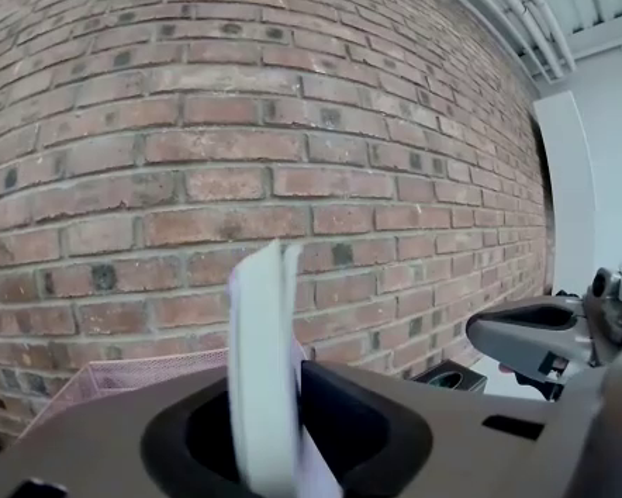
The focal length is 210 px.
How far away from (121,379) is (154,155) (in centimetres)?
33.6

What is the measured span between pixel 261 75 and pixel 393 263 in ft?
1.326

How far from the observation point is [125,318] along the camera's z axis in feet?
0.734

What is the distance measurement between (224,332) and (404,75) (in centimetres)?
65.2

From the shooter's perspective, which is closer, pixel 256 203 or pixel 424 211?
pixel 256 203

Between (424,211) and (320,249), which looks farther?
(424,211)

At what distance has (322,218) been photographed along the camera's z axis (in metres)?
0.333

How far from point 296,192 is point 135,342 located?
326 mm

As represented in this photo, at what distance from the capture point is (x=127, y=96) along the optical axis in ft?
0.683

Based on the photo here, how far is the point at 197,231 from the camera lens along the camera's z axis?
262 millimetres

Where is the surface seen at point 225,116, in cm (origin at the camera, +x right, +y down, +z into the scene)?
(-12.1, -19.7, 26.9)

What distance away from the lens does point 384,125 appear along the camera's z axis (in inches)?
15.06

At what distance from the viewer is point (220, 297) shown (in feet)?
0.907

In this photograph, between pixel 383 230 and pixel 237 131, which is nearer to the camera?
pixel 237 131

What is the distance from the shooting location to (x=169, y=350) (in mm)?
248

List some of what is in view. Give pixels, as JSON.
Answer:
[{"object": "notebook", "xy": [261, 362]}]

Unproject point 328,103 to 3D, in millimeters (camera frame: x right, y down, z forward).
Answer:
(35, -254, 333)

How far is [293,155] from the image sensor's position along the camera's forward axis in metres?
0.311
